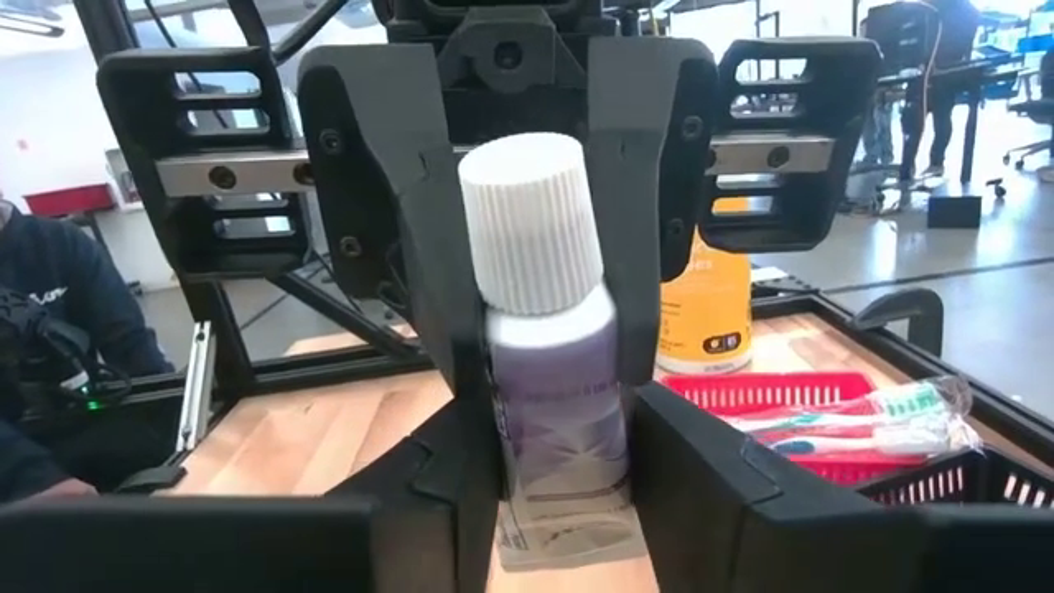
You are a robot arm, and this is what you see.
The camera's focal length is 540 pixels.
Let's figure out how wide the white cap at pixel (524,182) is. 1.6 cm
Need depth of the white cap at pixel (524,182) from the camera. 6.5 cm
